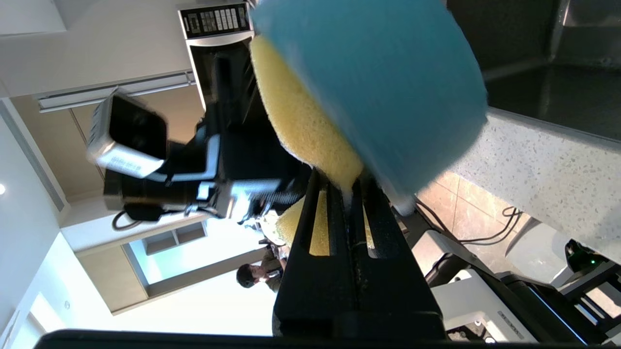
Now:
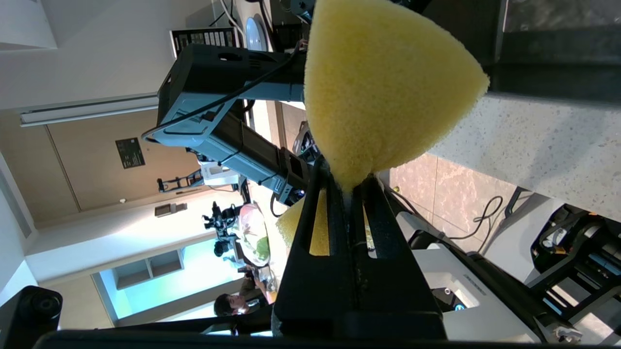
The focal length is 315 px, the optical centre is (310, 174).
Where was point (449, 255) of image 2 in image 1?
[482, 286]
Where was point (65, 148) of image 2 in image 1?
[88, 124]
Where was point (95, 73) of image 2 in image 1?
[107, 55]
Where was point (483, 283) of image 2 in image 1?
[518, 319]
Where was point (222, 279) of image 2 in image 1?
[245, 248]
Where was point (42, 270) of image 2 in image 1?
[77, 240]
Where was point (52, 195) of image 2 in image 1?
[79, 170]
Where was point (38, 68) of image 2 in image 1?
[50, 52]
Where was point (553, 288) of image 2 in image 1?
[589, 294]
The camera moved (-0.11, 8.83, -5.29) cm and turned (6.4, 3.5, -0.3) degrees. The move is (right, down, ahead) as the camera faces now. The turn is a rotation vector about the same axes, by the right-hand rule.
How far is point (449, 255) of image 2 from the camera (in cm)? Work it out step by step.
Same point in image 1: (482, 286)
Lens distortion: small
Corrected for the turn = (482, 286) rotated by (-6.4, -3.5, 0.3) degrees = (464, 324)
Shift in y = 324 − 255 = 69 px
Pixels from centre = 324 − 174 = 150 px
Depth = (focal length × move down − pixels from centre × move ahead) / shift = (315 × 8.83 − 150 × (-5.29)) / 69 = (2781.45 − (-793.5)) / 69 = 3574.95 / 69 = 51.8 cm
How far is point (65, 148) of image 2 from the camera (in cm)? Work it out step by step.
Same point in image 1: (88, 124)
Lens distortion: small
Corrected for the turn = (88, 124) rotated by (-6.4, -3.5, 0.3) degrees = (61, 157)
Shift in y = 157 − 148 = 9 px, too small to triangulate
Estimated depth ≈ 288.0 cm
